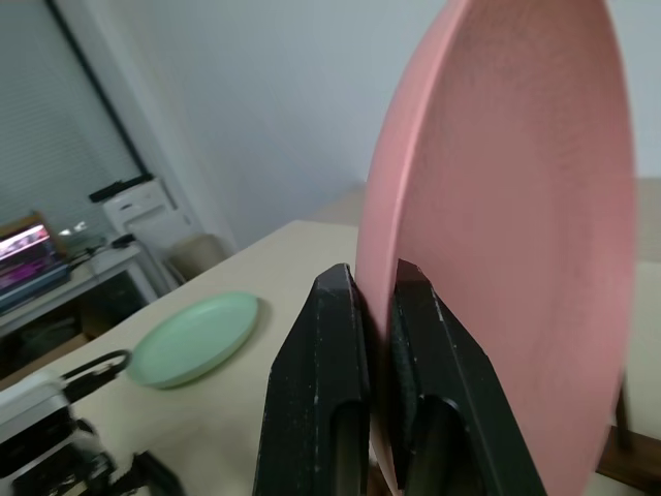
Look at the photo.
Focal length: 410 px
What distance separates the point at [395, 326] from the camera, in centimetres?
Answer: 7.1 cm
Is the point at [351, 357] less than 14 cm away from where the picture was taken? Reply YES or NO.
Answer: YES
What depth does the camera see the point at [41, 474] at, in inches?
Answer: 8.7 in
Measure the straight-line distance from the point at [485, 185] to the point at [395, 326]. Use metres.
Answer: 0.076 m
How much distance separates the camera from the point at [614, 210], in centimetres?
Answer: 17.5 cm
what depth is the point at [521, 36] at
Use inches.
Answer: 4.8 in
